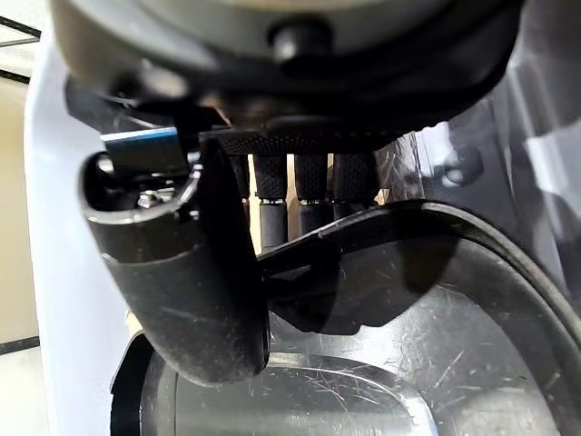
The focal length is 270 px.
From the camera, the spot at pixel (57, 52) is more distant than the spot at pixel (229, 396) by 7.8 centimetres.
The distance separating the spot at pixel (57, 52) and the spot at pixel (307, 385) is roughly 29.7 centimetres.
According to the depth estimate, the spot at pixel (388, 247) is 9.2 centimetres from the camera.
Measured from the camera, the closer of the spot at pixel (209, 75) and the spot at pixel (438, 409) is the spot at pixel (209, 75).
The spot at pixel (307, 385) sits 10.7 centimetres from the camera.
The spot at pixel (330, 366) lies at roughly 10.2 centimetres from the camera.
